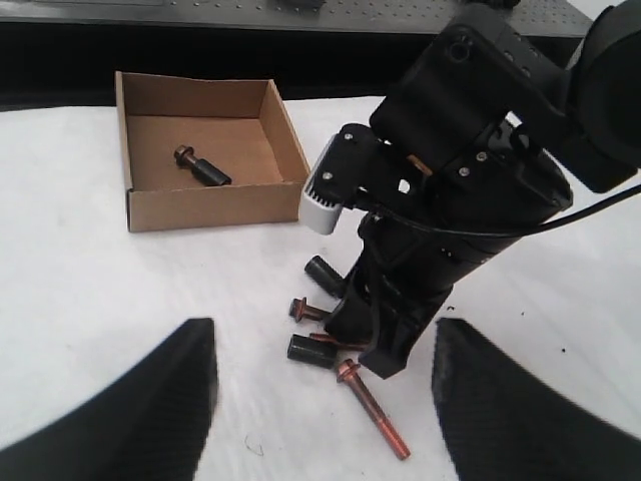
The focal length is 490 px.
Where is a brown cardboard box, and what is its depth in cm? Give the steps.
Position in the image: (215, 209)
Edges: (121, 152), (298, 140)
Apparent size = √((298 − 121)² + (152 − 140)²) = 177 px
Physical size ≈ 15.3 cm
Depth = focal length × physical size / apparent size = 490 × 15.3 / 177 = 42.4 cm
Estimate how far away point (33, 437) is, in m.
0.07
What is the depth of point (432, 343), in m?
0.41
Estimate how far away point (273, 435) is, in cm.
32.9
